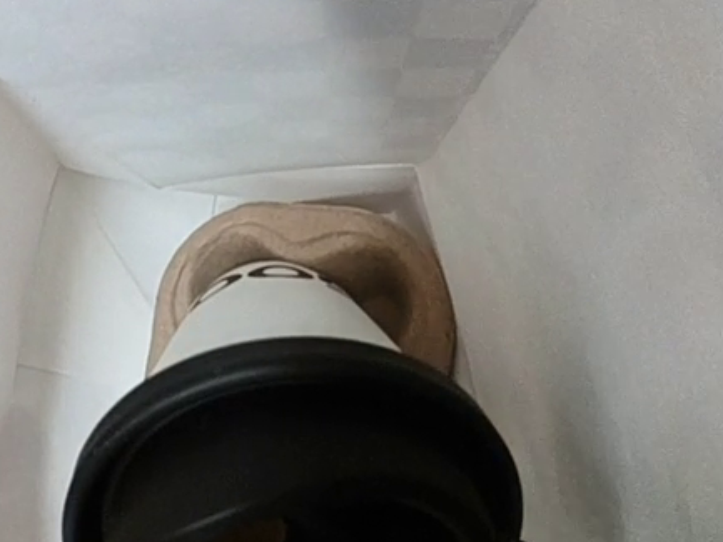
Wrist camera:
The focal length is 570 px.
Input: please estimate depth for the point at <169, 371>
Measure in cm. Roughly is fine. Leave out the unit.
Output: 9
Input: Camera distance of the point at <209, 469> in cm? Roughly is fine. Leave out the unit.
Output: 8
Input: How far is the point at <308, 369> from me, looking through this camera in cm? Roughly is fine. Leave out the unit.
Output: 9
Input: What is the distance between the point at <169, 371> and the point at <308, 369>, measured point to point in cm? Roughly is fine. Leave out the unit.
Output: 2
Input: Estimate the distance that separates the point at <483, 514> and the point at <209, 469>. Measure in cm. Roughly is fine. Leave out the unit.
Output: 4
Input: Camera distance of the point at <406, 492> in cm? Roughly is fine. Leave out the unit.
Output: 8
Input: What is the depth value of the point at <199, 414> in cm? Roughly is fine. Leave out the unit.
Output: 8
